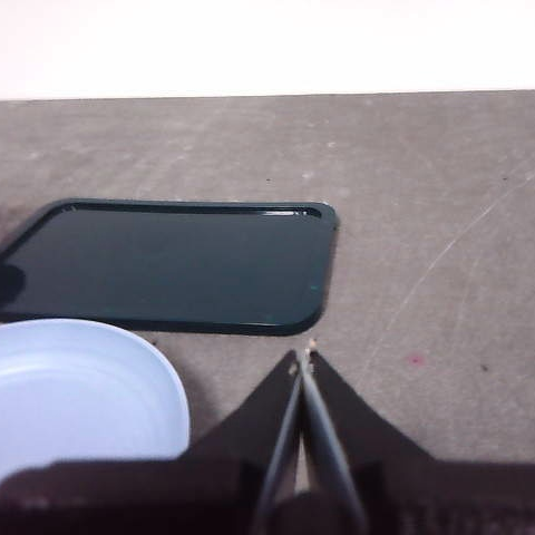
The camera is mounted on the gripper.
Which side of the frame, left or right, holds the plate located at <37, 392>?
left
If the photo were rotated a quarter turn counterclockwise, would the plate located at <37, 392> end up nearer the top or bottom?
bottom
